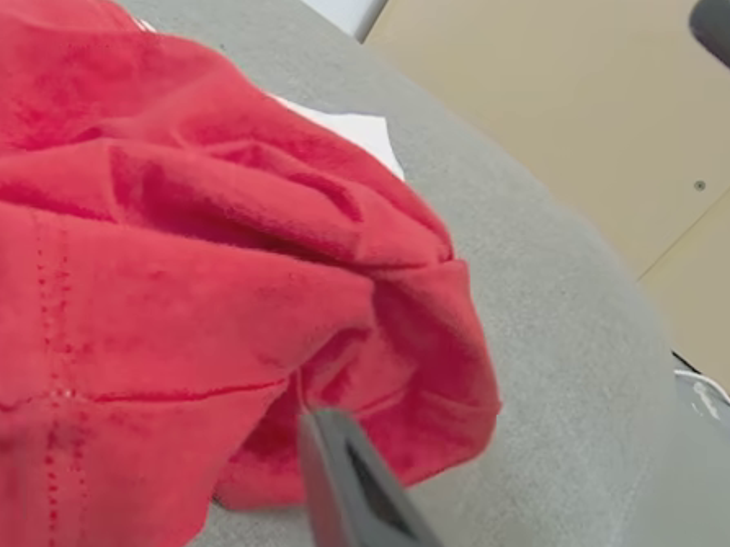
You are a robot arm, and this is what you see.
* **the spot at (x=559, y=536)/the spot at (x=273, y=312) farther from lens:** The spot at (x=559, y=536)
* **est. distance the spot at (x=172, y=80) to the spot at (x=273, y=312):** 88 millimetres
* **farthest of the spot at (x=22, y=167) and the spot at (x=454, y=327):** The spot at (x=454, y=327)
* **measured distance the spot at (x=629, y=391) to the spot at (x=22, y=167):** 302 millimetres
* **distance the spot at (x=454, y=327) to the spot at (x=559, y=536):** 114 millimetres
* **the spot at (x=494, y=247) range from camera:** 408 millimetres
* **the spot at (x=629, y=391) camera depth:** 376 millimetres
